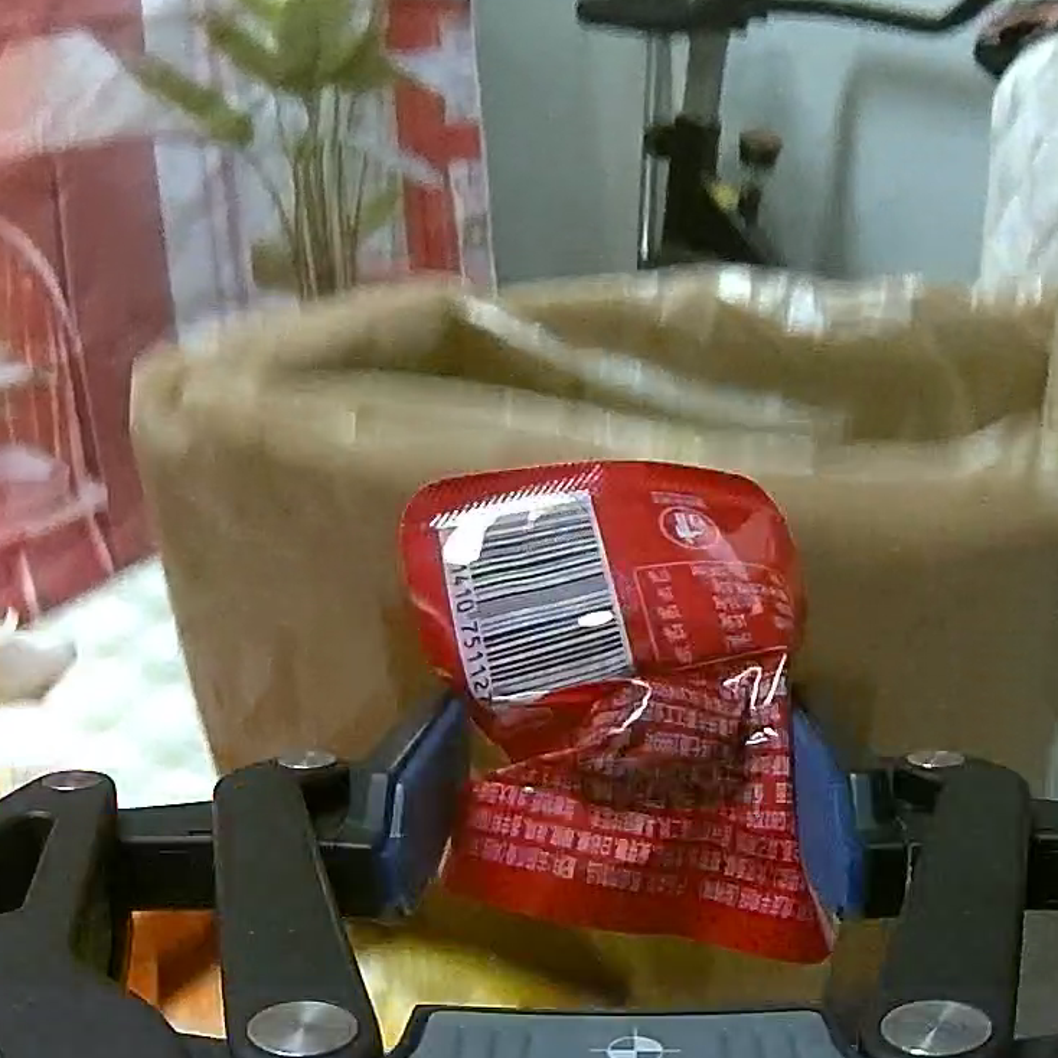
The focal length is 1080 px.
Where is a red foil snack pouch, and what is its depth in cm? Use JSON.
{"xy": [611, 614], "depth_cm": 13.2}
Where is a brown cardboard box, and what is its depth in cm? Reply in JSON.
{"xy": [299, 433], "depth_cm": 29.7}
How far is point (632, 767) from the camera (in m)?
0.128
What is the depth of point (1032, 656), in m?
0.227
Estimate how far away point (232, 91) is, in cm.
106.4
